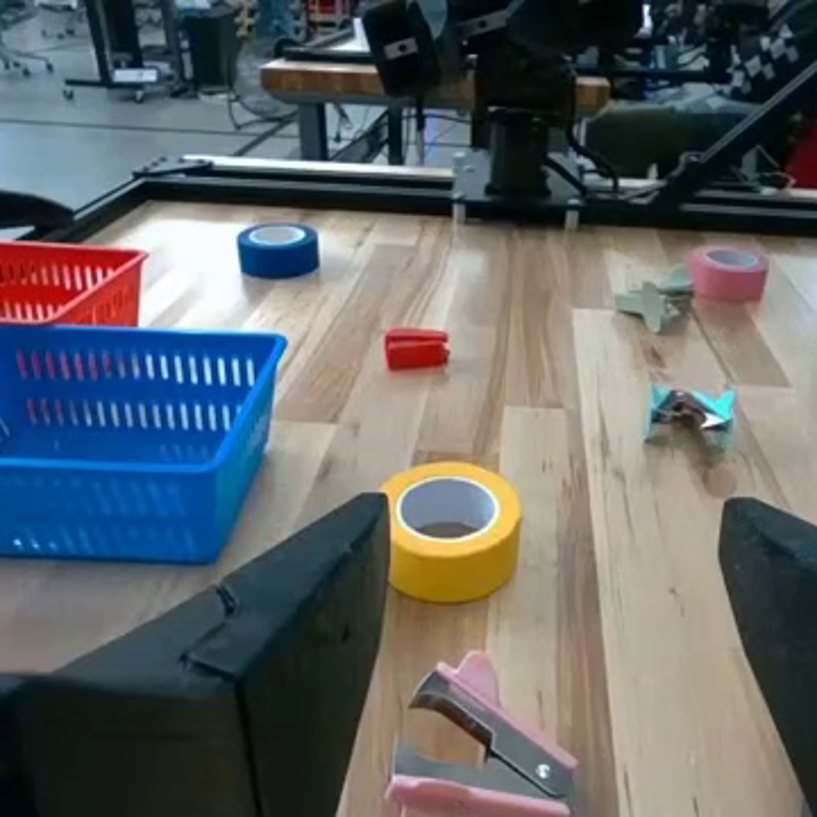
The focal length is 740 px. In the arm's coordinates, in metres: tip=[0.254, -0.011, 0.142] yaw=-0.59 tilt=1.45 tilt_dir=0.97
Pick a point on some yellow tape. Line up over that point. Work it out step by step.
Yellow tape: at (448, 527)
Spot straight below the gripper: below the picture
Error right in the picture: about -0.024 m
Error up in the picture: about 0.176 m
Picture right, in the arm's axes = (cos(yaw), sin(yaw)) = (cos(-0.59), sin(-0.59)) = (0.831, -0.556)
Picture up, in the arm's axes = (-sin(yaw), cos(yaw)) = (0.556, 0.831)
Move = error right * picture right + error up * picture up = -0.024 * (0.831, -0.556) + 0.176 * (0.556, 0.831) = (0.078, 0.160) m
Goal = tip + move = (0.254, -0.011) + (0.078, 0.160) = (0.332, 0.149) m
Length of the move = sqrt(0.078^2 + 0.160^2) = 0.178 m
Lined up already (within 0.02 m)? 0.178 >= 0.02, so no
